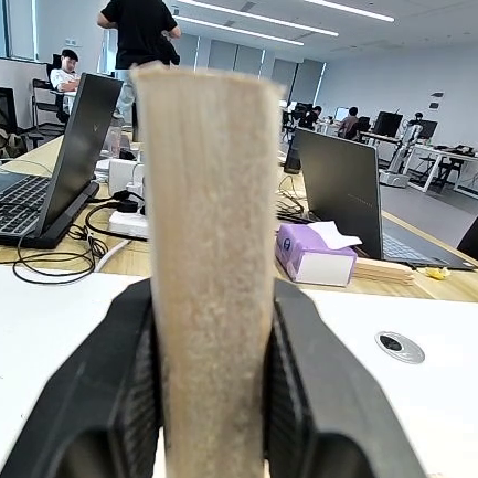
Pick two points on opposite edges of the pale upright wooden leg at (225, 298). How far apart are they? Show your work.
Physical span ≈ 2.4 cm
Endpoints: (152, 298), (272, 298)
Apparent span = 272 - 152 = 120 px
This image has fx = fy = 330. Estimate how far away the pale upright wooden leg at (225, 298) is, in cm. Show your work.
Depth = focal length × physical span / apparent span = 330 × 2.4 / 120 = 6.6 cm
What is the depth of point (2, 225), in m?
0.54
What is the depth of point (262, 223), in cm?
6.3
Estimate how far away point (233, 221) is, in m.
0.06
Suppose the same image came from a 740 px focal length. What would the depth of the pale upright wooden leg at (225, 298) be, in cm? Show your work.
Depth = focal length × physical span / apparent span = 740 × 2.4 / 120 = 14.8 cm
